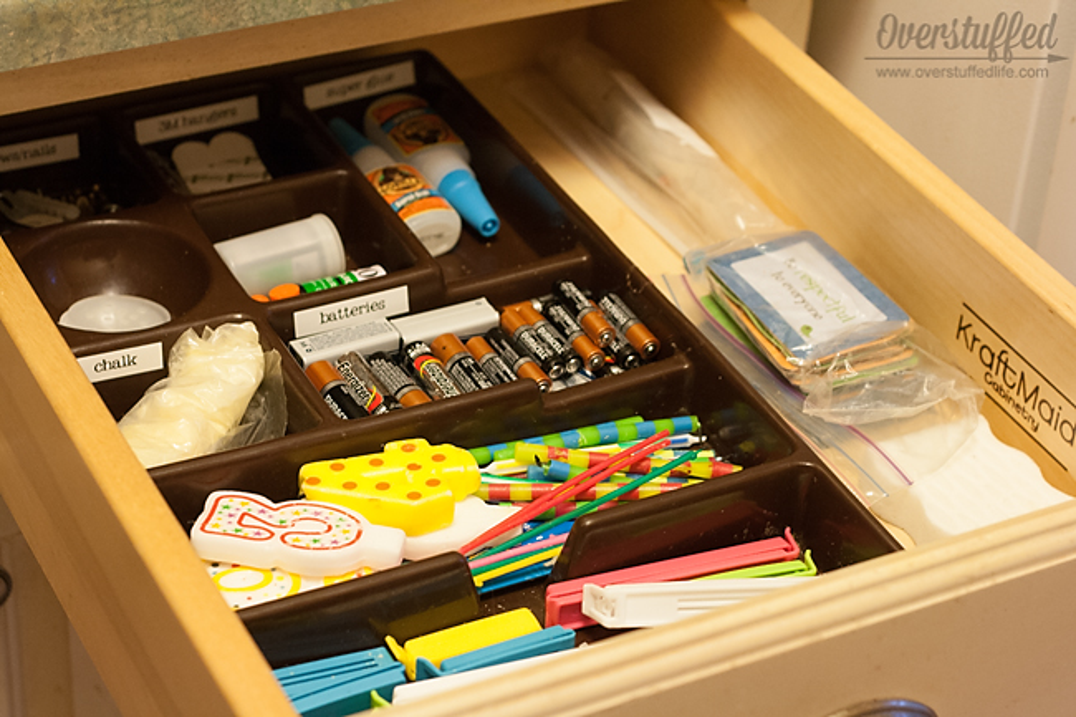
which of the clear plastic bag at pixel (641,149) and the plastic bag of chalk at pixel (209,398) does the camera see from farther away As for the clear plastic bag at pixel (641,149) and the plastic bag of chalk at pixel (209,398), the farther away is the clear plastic bag.
Determine the distance from the birthday candle at pixel (629,469) to the clear plastic bag at pixel (641,149). Measured in 3D, the distance from the birthday candle at pixel (629,469) to the clear plastic bag at pixel (641,149) is 24.4 centimetres.
What is the distance between the camera and the point at (788,474)? The depth of the point at (788,474) is 82.3 centimetres.
